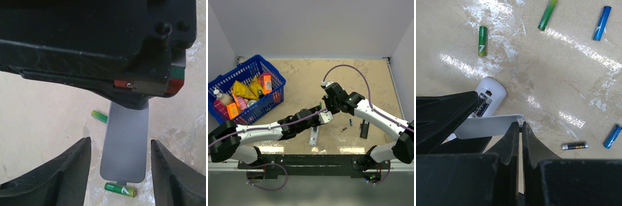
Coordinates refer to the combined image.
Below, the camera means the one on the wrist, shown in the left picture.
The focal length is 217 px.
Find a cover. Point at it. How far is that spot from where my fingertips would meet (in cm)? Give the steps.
Where the fingertips would meet: pixel (120, 144), depth ≈ 14.8 cm
Cover: pixel (126, 140), depth ≈ 13.8 cm
Ahead = object depth - fingertip depth = 13.8 - 14.8 = -1.0 cm
Right of the fingertips ≈ 0.4 cm
Down from the fingertips ≈ -0.4 cm
Distance = sqrt(ahead^2 + right^2 + down^2) = sqrt((-1.0)^2 + 0.4^2 + (-0.4)^2) = 1.1 cm
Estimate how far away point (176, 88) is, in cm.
6.5
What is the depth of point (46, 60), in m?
0.051
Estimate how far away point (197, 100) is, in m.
0.269
